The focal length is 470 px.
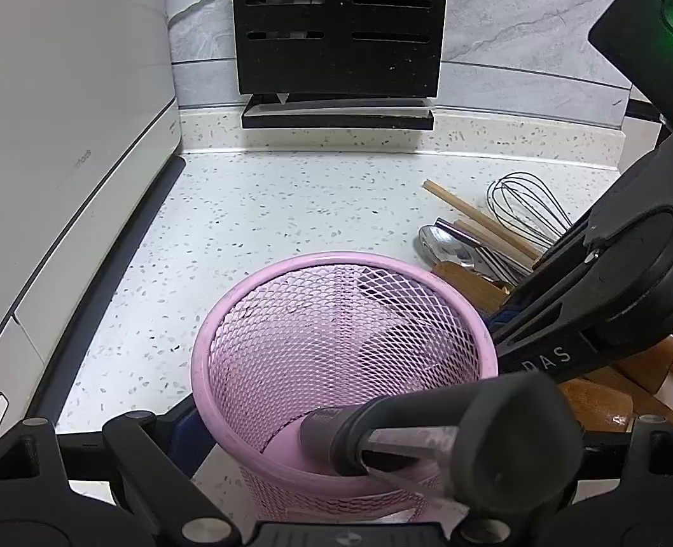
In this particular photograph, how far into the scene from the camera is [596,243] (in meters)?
0.153

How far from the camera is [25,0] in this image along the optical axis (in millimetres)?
160

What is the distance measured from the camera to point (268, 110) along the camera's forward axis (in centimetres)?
38.3

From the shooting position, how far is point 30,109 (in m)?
0.186

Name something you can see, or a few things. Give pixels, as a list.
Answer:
- pink mesh cup [282, 313]

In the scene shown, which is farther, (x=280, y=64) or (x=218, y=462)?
(x=280, y=64)

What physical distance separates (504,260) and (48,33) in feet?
1.005

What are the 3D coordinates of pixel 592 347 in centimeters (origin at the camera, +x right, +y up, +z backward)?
(7.1, -2.0, -11.7)

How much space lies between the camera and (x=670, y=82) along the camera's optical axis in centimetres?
9.3

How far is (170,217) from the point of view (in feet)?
1.156

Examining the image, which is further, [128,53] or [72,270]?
[128,53]

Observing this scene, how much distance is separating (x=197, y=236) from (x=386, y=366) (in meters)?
0.209

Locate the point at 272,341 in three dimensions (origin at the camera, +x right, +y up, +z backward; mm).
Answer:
(-22, -24, -163)

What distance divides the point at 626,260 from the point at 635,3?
7.2 cm

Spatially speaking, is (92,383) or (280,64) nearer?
(92,383)

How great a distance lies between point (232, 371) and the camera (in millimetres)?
149

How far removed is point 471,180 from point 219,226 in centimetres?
21.3

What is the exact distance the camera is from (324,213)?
1.159 feet
